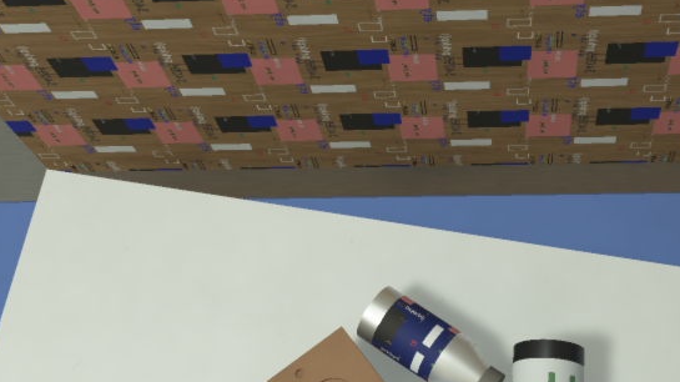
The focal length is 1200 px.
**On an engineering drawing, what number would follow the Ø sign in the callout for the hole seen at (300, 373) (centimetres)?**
0.8

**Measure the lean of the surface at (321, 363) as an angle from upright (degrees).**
90

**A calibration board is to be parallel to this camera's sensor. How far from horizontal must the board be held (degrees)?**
24

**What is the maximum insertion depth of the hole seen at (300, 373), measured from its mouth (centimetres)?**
0.3

